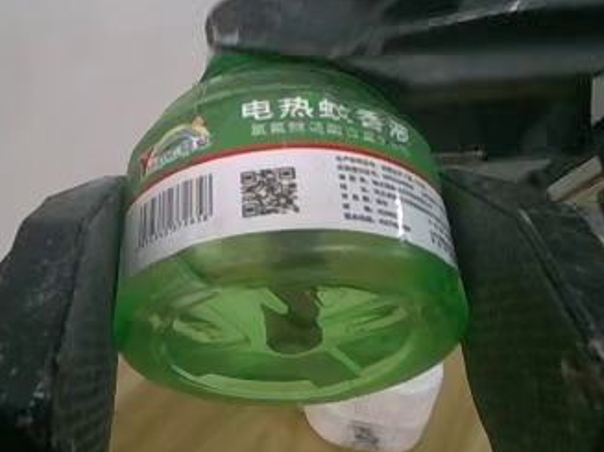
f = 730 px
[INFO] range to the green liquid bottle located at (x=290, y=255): 0.075 m.
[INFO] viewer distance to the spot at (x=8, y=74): 0.289 m.
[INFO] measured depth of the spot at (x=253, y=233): 0.075 m.
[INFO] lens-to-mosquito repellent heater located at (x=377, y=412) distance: 0.341 m.
